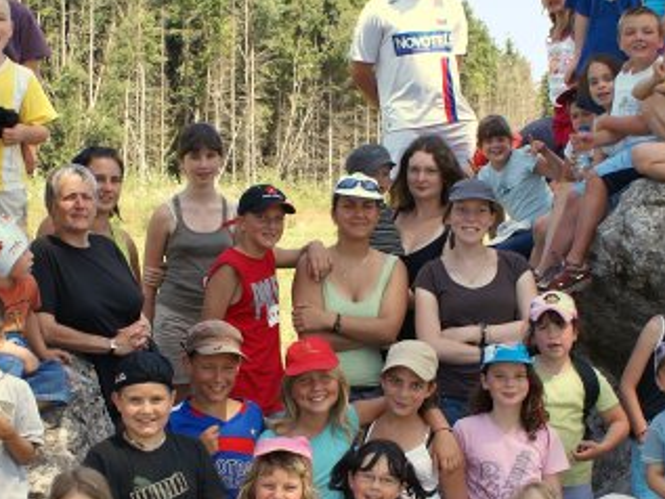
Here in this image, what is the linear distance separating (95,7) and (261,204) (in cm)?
4180

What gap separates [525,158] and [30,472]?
4.20 meters

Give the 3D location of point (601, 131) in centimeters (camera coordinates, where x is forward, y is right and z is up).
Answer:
(762, 160, 70)

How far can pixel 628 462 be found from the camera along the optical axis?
7.03 meters

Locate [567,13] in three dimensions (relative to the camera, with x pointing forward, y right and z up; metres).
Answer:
(9.55, 1.74, 1.74)

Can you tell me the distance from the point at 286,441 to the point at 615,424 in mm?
1873

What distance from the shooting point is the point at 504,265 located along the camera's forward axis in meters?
6.56

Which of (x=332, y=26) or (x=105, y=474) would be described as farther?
(x=332, y=26)

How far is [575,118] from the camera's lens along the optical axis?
27.4ft

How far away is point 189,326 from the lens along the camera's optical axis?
7.05 meters

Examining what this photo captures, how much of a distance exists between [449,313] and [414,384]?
2.41 ft

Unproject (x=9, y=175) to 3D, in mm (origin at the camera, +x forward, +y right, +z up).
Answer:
(6805, -1748, 401)

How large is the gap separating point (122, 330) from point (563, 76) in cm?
462

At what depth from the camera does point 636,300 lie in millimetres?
7291

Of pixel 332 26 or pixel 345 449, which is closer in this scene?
pixel 345 449

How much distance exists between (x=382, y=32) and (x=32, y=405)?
3974 millimetres

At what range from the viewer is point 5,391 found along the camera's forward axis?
17.5 ft

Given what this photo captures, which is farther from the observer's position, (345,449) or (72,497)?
(345,449)

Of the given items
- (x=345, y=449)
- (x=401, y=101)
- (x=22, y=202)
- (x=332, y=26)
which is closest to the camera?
(x=345, y=449)

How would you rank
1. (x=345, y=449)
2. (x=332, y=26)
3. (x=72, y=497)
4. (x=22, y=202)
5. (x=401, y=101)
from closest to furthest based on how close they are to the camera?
(x=72, y=497) < (x=345, y=449) < (x=22, y=202) < (x=401, y=101) < (x=332, y=26)

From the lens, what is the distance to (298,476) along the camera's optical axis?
5277 millimetres

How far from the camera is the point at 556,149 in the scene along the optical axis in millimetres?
8796

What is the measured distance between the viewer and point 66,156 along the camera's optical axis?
38.8 meters
